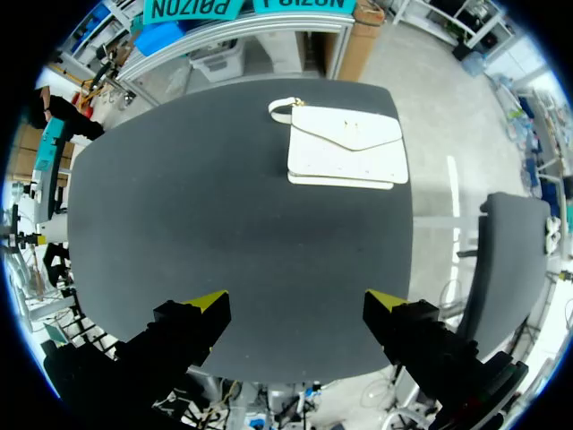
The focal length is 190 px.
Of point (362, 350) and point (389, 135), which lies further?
point (362, 350)

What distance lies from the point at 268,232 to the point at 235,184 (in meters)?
0.105

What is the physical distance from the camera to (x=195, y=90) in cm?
95.3

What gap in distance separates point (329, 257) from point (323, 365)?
0.254 metres

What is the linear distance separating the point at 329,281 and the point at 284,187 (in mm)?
188

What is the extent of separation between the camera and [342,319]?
33.1cm

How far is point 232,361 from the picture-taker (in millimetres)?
332

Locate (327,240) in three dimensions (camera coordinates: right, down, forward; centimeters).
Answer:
(5.4, 3.1, 33.0)

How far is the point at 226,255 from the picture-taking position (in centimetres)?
33.0

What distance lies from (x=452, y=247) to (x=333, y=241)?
1.371m

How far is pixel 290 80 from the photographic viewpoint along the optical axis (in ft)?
1.076

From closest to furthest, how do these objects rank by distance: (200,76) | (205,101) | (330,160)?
(330,160)
(205,101)
(200,76)

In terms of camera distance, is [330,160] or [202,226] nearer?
[330,160]

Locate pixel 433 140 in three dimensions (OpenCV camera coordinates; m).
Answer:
(1.052, -0.633, 1.075)

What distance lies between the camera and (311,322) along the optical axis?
1.087 feet

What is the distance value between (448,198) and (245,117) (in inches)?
56.64

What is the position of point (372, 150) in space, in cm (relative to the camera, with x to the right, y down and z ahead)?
(12.2, -11.5, 27.2)

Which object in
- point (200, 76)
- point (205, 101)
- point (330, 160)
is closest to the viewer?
point (330, 160)

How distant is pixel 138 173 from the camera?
32.8 centimetres

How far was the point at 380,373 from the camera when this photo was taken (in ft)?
3.708

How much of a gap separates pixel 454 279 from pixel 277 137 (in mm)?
1626

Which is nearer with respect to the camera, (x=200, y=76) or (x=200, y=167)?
(x=200, y=167)

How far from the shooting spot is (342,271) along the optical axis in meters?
0.331
